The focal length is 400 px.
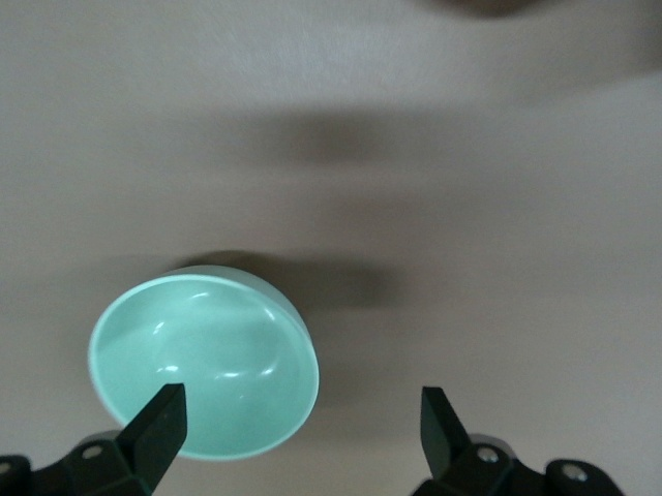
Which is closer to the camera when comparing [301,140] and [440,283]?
[301,140]

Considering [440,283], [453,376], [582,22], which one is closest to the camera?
[582,22]

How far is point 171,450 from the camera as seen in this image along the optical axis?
13.6 centimetres

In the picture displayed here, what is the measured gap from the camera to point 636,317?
288 millimetres

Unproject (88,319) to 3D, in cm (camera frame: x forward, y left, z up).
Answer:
(28.5, 17.6, -5.0)

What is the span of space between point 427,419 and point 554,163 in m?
0.189

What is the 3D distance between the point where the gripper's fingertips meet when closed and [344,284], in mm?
119

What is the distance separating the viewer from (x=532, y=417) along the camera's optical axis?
0.322 meters

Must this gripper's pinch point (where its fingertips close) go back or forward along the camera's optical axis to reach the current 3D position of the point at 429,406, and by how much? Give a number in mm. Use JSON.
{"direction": "back", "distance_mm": 32}

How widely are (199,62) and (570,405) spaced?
1.194 feet

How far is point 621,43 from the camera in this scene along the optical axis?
223 millimetres

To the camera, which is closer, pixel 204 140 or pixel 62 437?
pixel 204 140

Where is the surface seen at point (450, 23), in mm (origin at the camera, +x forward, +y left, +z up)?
(218, -64, 125)

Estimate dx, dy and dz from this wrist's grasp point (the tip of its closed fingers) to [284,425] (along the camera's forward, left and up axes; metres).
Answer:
(0.093, 0.021, -0.053)

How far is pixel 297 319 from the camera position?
0.235 m

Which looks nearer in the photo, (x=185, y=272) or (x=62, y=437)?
(x=185, y=272)

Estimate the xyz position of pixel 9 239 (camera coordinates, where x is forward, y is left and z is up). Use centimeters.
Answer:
(26.1, 21.4, 0.7)

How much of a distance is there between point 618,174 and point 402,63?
15.3 centimetres

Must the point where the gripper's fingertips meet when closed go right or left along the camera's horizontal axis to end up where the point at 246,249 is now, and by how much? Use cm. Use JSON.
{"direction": "left", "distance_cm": 4.7}

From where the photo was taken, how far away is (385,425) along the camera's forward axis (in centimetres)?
32.2

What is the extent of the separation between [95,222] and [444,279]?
0.234 meters

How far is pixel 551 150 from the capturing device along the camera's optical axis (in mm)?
244

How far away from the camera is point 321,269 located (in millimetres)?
271

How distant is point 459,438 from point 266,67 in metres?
0.207

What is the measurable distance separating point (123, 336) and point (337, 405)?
0.541 ft

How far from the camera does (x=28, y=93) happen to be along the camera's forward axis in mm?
229

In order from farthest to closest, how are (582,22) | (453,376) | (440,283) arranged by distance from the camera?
(453,376)
(440,283)
(582,22)
